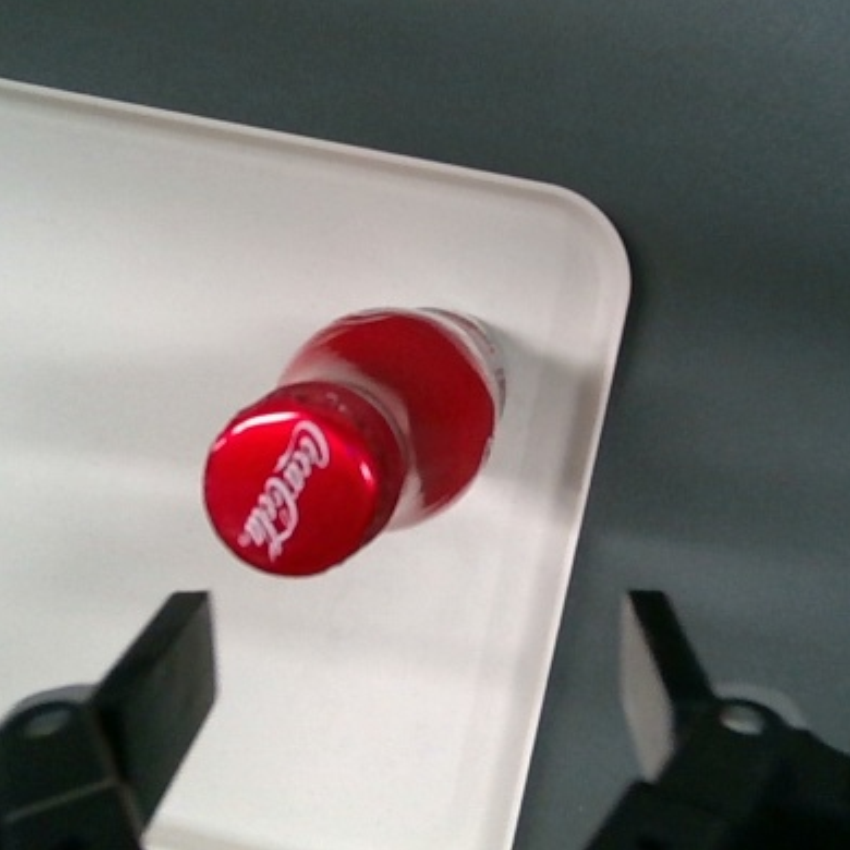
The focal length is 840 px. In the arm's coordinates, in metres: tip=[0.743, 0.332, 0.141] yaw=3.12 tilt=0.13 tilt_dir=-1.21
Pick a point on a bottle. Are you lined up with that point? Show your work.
Bottle: pixel (371, 436)
Spot straight below the gripper: (458, 474)
Offset right in the picture ≈ -0.002 m
Offset up in the picture ≈ 0.037 m
Picture right, in the arm's axes = (cos(yaw), sin(yaw)) = (cos(3.12), sin(3.12)) = (-1.000, 0.022)
Picture up, in the arm's axes = (-sin(yaw), cos(yaw)) = (-0.022, -1.000)
Move = offset right × picture right + offset up × picture up = -0.002 × (-1.000, 0.022) + 0.037 × (-0.022, -1.000) = (0.001, -0.037) m
New position = tip + move = (0.743, 0.332) + (0.001, -0.037) = (0.744, 0.295) m
Length of the move = √(0.001² + (-0.037)²) = 0.037 m
Lined up (within 0.02 m)? 0.037 ≥ 0.02, so no
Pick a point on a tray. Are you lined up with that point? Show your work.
Tray: pixel (22, 286)
Spot straight below the gripper: (458, 474)
Offset right in the picture ≈ -0.163 m
Offset up in the picture ≈ 0.072 m
Picture right, in the arm's axes = (cos(yaw), sin(yaw)) = (cos(3.12), sin(3.12)) = (-1.000, 0.022)
Picture up, in the arm's axes = (-sin(yaw), cos(yaw)) = (-0.022, -1.000)
Move = offset right × picture right + offset up × picture up = -0.163 × (-1.000, 0.022) + 0.072 × (-0.022, -1.000) = (0.161, -0.076) m
New position = tip + move = (0.743, 0.332) + (0.161, -0.076) = (0.904, 0.256) m
Length of the move = √(0.161² + (-0.076)²) = 0.178 m
Lined up (within 0.02 m)? 0.178 ≥ 0.02, so no
